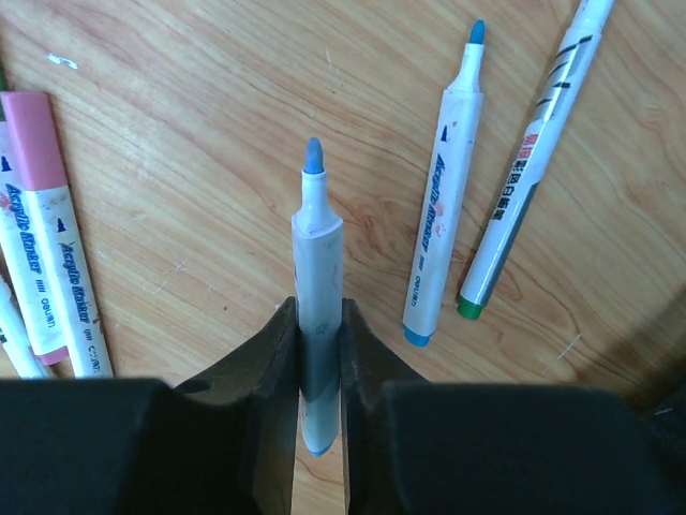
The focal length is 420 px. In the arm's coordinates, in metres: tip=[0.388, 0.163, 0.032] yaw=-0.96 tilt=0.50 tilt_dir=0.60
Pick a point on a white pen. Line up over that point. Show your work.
White pen: pixel (463, 97)
Where the gripper would land: (321, 309)
Error right in the picture ≈ 0.044 m
Error up in the picture ≈ 0.071 m
Picture right, in the arm's axes = (cos(yaw), sin(yaw)) = (cos(-0.96), sin(-0.96)) = (0.574, -0.819)
Picture up, in the arm's axes = (-sin(yaw), cos(yaw)) = (0.819, 0.574)
Move = error right × picture right + error up × picture up = 0.044 × (0.574, -0.819) + 0.071 × (0.819, 0.574) = (0.083, 0.005) m
Goal = tip + move = (0.388, 0.163) + (0.083, 0.005) = (0.471, 0.168) m
Distance to move = √(0.083² + 0.005²) = 0.083 m
Lined up already (within 0.02 m)? 0.083 ≥ 0.02, so no
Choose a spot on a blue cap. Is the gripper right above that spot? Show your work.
Blue cap: pixel (418, 340)
Where the gripper would land: (321, 309)
Error right in the picture ≈ 0.037 m
Error up in the picture ≈ -0.016 m
Picture right, in the arm's axes = (cos(yaw), sin(yaw)) = (cos(-0.96), sin(-0.96)) = (0.574, -0.819)
Picture up, in the arm's axes = (-sin(yaw), cos(yaw)) = (0.819, 0.574)
Move = error right × picture right + error up × picture up = 0.037 × (0.574, -0.819) + (-0.016) × (0.819, 0.574) = (0.008, -0.039) m
Goal = tip + move = (0.388, 0.163) + (0.008, -0.039) = (0.396, 0.124) m
Distance to move = √(0.008² + (-0.039)²) = 0.040 m
Lined up (within 0.02 m)? 0.040 ≥ 0.02, so no
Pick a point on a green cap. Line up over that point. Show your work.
Green cap: pixel (470, 310)
Where the gripper would land: (321, 309)
Error right in the picture ≈ 0.055 m
Error up in the picture ≈ -0.003 m
Picture right, in the arm's axes = (cos(yaw), sin(yaw)) = (cos(-0.96), sin(-0.96)) = (0.574, -0.819)
Picture up, in the arm's axes = (-sin(yaw), cos(yaw)) = (0.819, 0.574)
Move = error right × picture right + error up × picture up = 0.055 × (0.574, -0.819) + (-0.003) × (0.819, 0.574) = (0.029, -0.047) m
Goal = tip + move = (0.388, 0.163) + (0.029, -0.047) = (0.417, 0.116) m
Distance to move = √(0.029² + (-0.047)²) = 0.055 m
Lined up already (within 0.02 m)? 0.055 ≥ 0.02, so no
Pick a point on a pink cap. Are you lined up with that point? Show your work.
Pink cap: pixel (27, 107)
Where the gripper would land: (321, 309)
Error right in the picture ≈ -0.092 m
Error up in the picture ≈ 0.067 m
Picture right, in the arm's axes = (cos(yaw), sin(yaw)) = (cos(-0.96), sin(-0.96)) = (0.574, -0.819)
Picture up, in the arm's axes = (-sin(yaw), cos(yaw)) = (0.819, 0.574)
Move = error right × picture right + error up × picture up = -0.092 × (0.574, -0.819) + 0.067 × (0.819, 0.574) = (0.002, 0.114) m
Goal = tip + move = (0.388, 0.163) + (0.002, 0.114) = (0.390, 0.277) m
Distance to move = √(0.002² + 0.114²) = 0.114 m
Lined up (within 0.02 m)? 0.114 ≥ 0.02, so no
